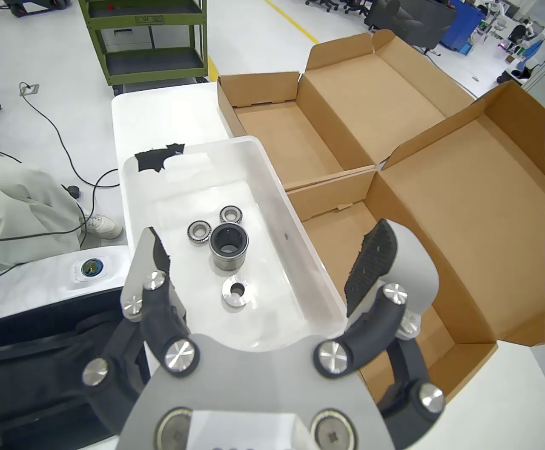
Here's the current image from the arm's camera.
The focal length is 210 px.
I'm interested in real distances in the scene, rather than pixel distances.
Measured point to point, the spot at pixel (437,149) and the spot at pixel (440,318) are 28.2 cm apart.
Along the camera's viewing axis, the spot at pixel (269,94) is 49.2 cm out.
Looking through the camera, the spot at pixel (443,351) is about 29.0 cm away.
